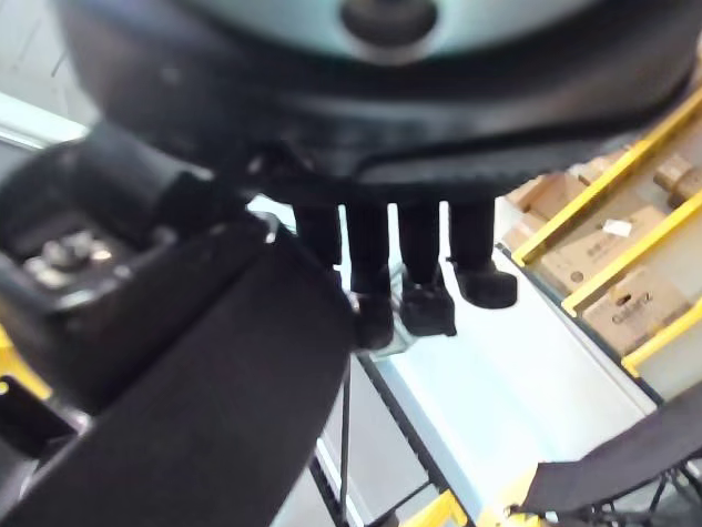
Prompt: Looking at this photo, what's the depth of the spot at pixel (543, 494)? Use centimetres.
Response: 130.0 cm

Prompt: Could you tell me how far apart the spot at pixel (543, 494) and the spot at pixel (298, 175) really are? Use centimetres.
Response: 173.7 cm

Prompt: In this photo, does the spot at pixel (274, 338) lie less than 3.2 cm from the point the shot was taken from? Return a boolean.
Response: false

